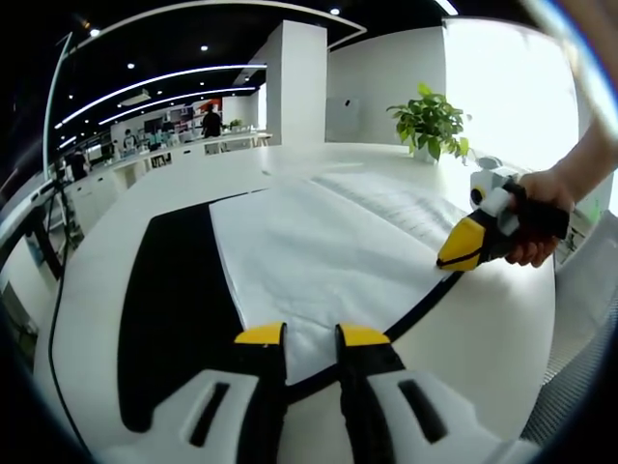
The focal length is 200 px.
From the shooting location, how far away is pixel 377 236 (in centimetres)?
20.8

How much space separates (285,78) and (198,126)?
111.55 inches

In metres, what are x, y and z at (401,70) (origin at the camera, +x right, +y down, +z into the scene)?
(1.287, -2.338, 2.027)

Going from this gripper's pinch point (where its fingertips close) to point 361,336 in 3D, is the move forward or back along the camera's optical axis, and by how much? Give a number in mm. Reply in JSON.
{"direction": "back", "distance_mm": 27}

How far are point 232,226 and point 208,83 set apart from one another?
7042 mm

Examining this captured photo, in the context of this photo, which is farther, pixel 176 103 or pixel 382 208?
pixel 176 103

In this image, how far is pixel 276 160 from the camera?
23.95 inches

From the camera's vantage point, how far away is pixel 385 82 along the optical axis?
7.661ft

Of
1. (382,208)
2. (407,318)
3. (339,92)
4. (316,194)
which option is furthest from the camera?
(339,92)

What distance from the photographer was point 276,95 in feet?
7.814

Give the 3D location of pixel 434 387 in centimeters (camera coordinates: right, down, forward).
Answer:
(4.1, 5.1, 4.3)

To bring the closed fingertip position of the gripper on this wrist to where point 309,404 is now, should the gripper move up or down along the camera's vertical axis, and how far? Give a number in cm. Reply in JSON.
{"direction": "down", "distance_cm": 3.3}

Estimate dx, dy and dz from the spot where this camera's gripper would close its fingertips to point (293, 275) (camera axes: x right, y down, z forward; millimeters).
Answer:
(-19, -23, 48)

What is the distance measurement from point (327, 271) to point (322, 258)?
17 mm

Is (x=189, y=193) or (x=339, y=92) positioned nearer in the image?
(x=189, y=193)

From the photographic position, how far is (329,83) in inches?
129.19

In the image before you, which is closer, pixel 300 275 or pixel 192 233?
pixel 300 275

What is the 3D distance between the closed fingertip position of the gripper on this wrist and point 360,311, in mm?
34

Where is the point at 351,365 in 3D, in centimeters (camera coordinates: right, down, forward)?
(1.5, 5.2, 6.7)

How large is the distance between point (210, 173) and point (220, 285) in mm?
458

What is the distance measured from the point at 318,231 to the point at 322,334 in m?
0.122

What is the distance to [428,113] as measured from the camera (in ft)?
2.149

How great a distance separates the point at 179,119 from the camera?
3.462 m

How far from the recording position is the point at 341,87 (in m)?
3.083

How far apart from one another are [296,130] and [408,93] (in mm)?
1716

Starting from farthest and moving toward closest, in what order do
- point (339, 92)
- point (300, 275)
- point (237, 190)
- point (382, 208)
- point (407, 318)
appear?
1. point (339, 92)
2. point (237, 190)
3. point (382, 208)
4. point (300, 275)
5. point (407, 318)

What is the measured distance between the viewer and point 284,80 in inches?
86.08
